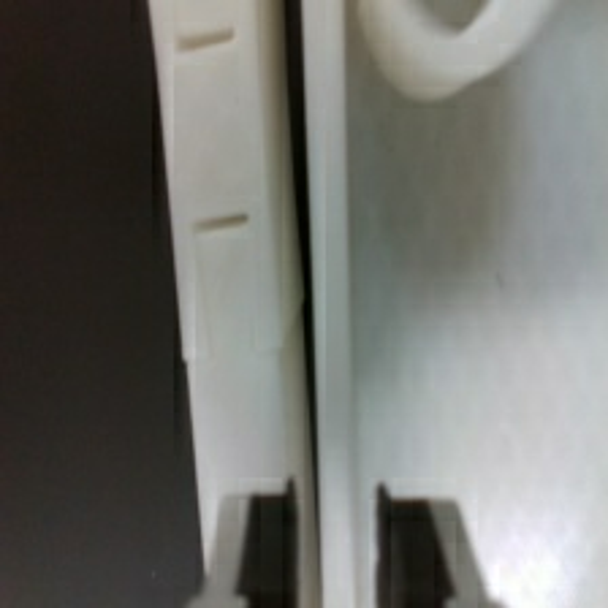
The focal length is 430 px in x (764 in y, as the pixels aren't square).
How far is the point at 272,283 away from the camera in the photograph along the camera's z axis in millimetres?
89

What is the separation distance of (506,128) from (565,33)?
16 mm

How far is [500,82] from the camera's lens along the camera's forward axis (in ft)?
0.340

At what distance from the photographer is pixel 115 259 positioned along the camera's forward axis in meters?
0.120

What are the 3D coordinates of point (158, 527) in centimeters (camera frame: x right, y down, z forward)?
(-4.4, 3.8, 12.7)

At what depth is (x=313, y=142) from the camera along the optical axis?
0.364ft

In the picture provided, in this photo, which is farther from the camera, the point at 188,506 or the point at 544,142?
the point at 188,506

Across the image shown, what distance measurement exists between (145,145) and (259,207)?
0.045 metres

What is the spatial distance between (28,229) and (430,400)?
116 millimetres

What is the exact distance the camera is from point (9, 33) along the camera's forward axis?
0.117m

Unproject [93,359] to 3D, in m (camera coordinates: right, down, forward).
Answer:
(-0.062, 0.010, 0.124)

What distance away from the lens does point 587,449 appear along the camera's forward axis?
0.106 meters

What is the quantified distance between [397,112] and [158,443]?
0.275 ft

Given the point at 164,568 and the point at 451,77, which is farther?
the point at 164,568

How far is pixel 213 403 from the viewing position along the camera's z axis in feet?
0.305

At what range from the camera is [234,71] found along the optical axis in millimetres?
85

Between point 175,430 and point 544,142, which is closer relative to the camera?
point 544,142

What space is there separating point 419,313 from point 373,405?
0.062 ft

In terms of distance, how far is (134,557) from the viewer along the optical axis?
12.9 cm

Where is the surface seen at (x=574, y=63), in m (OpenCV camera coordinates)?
(0.060, -0.030, 0.098)
